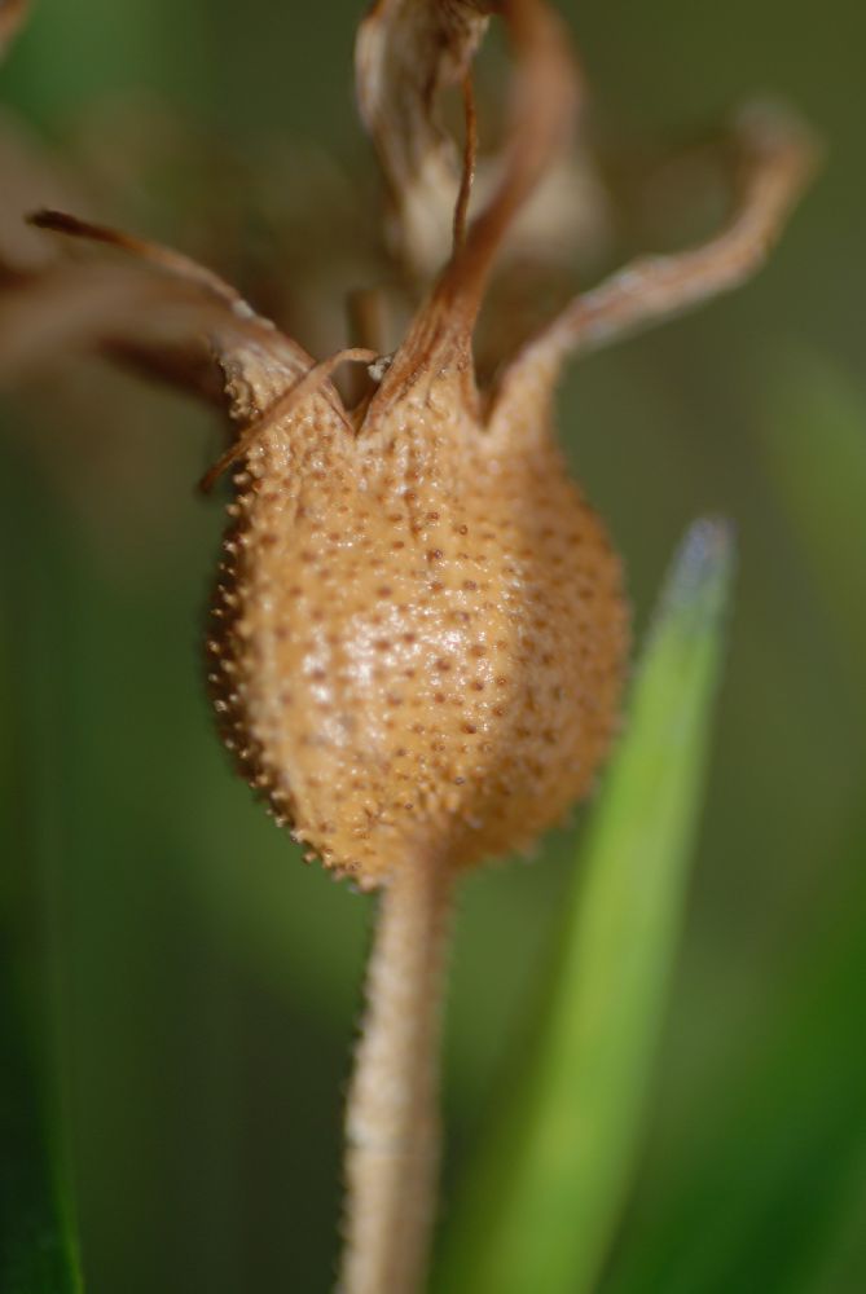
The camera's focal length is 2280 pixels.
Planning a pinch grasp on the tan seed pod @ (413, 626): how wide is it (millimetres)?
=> 10
